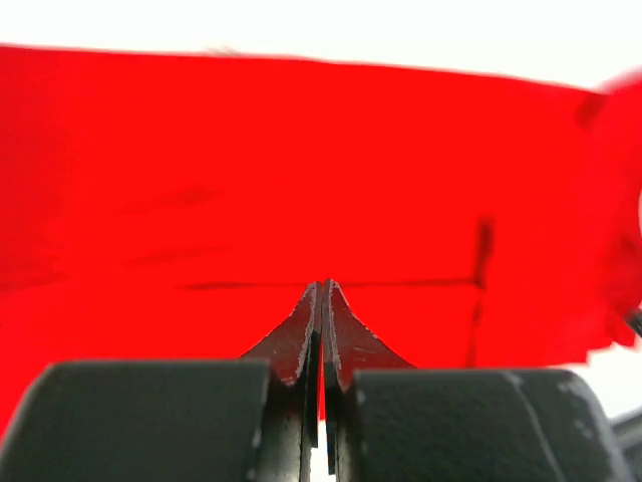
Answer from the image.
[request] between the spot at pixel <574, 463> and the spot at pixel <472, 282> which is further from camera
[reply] the spot at pixel <472, 282>
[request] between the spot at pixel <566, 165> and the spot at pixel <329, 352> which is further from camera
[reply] the spot at pixel <566, 165>
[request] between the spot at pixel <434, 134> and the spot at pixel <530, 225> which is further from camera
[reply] the spot at pixel <530, 225>
